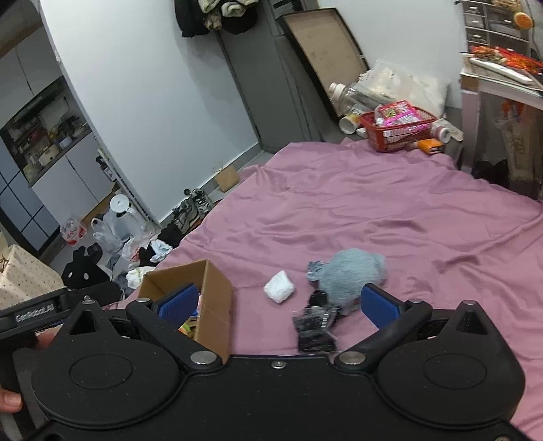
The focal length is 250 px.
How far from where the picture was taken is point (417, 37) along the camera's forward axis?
622 mm

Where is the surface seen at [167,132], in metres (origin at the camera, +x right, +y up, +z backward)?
(-0.633, 0.522, -1.279)

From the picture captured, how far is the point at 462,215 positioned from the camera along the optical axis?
0.369m

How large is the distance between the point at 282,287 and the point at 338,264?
0.352 feet

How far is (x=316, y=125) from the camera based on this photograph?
77.2 centimetres

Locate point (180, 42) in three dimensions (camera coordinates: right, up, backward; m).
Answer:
(-0.563, 1.039, -1.097)

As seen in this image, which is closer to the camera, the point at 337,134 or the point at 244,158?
the point at 337,134

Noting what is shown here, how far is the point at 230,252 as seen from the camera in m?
0.515

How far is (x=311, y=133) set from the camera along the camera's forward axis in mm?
1380

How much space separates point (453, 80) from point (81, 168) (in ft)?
8.963

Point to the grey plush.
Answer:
(350, 275)

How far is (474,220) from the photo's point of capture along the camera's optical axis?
1.161 feet

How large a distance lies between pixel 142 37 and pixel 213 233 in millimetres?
1229

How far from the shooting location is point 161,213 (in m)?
1.420

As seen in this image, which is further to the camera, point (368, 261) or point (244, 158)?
point (244, 158)

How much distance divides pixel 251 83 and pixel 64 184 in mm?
1916

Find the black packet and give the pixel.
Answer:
(314, 327)

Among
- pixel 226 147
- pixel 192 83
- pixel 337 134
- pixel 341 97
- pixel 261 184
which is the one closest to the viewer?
pixel 261 184

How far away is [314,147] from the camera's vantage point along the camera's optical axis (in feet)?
2.274
